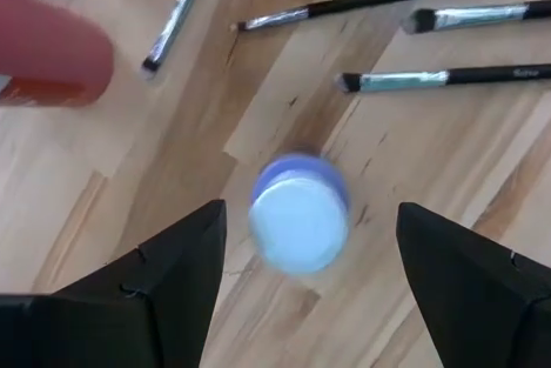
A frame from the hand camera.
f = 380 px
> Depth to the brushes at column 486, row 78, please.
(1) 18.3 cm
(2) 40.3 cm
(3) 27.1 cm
1
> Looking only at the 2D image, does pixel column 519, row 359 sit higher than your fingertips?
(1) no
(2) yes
1
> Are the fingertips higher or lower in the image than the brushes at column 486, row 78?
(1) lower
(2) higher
1
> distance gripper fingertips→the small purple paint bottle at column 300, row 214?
0.9 cm
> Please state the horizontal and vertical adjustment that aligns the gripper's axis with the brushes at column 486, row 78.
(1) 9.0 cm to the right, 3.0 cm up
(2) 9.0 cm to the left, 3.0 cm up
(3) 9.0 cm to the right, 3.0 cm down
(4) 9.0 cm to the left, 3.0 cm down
1
